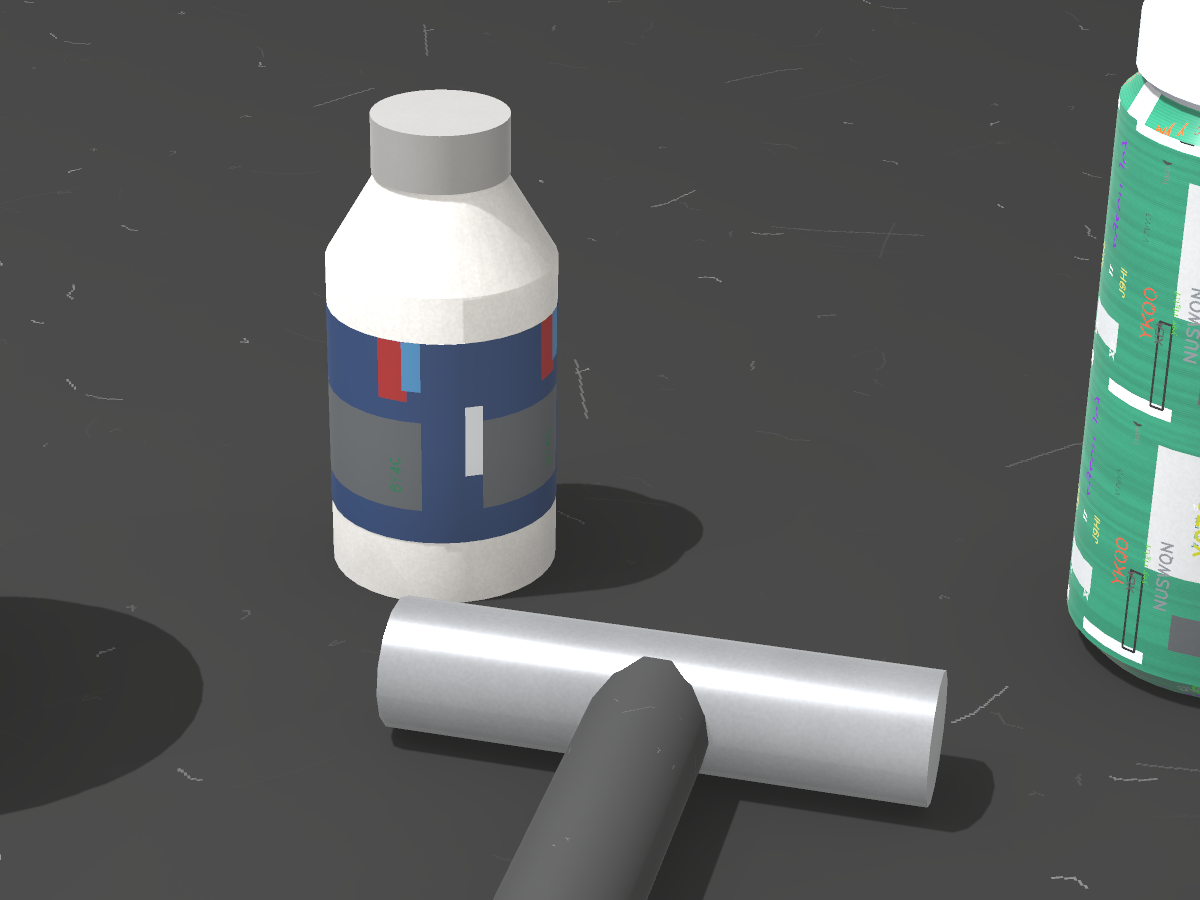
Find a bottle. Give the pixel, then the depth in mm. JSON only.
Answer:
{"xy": [442, 360], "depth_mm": 578}

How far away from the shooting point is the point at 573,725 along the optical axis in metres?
0.535

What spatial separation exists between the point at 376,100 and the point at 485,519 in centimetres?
34.1

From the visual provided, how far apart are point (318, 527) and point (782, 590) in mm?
110

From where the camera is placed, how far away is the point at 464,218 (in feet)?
1.884

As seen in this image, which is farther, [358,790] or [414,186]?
[414,186]

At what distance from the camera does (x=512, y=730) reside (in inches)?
21.29

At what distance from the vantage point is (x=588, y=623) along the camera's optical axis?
1.785 ft

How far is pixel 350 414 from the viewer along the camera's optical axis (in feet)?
1.947

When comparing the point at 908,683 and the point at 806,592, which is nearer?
the point at 908,683

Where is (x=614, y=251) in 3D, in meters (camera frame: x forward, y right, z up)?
(0.791, 0.004, 0.057)

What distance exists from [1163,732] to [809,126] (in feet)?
1.221

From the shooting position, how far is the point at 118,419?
0.686m

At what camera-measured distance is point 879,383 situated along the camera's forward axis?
0.712m

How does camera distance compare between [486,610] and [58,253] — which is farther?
[58,253]

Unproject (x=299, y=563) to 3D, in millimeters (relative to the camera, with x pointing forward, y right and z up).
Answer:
(619, -68, -26)

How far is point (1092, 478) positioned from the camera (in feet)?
1.875
